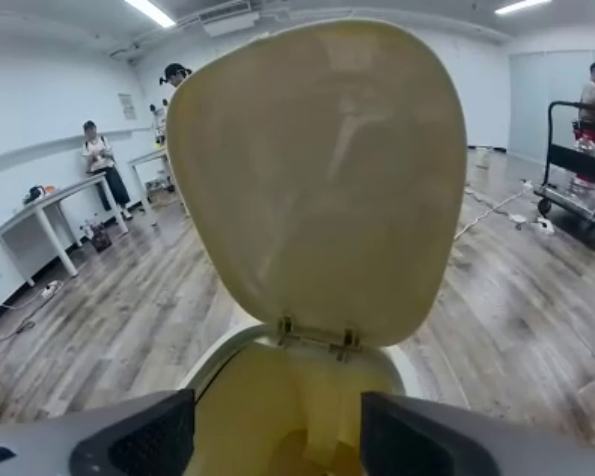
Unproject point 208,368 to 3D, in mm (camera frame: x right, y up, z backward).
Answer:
(-90, -131, -194)

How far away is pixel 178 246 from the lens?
1567 mm

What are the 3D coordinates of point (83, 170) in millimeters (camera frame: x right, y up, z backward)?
(-2938, 1106, -2408)

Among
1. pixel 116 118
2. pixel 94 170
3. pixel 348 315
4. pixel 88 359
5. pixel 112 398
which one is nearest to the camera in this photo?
pixel 348 315

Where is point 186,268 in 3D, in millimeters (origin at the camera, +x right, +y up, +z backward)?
(-655, -167, -1227)

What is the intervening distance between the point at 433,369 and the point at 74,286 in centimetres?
224.7

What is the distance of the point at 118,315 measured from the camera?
0.888 metres

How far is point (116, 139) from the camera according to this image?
3.233 meters

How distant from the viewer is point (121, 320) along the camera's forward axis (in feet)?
2.790

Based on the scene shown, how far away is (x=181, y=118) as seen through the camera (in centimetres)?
13.3

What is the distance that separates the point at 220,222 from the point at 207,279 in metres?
1.020

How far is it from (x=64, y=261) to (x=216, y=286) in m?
1.709

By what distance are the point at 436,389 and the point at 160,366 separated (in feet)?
2.817

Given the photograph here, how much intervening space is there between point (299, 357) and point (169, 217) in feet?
8.693

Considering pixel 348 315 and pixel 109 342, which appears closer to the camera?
pixel 348 315

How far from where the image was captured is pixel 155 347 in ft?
2.273

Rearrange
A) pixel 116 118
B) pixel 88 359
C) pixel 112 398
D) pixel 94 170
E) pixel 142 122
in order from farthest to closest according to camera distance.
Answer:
1. pixel 142 122
2. pixel 116 118
3. pixel 94 170
4. pixel 88 359
5. pixel 112 398

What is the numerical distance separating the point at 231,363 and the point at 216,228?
5.82 inches

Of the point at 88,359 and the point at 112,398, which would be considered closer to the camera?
the point at 112,398

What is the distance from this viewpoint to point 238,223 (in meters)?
0.173

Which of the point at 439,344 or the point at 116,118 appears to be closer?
the point at 439,344

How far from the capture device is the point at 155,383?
55.0cm

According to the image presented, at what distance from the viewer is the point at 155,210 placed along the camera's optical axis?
297.6 centimetres
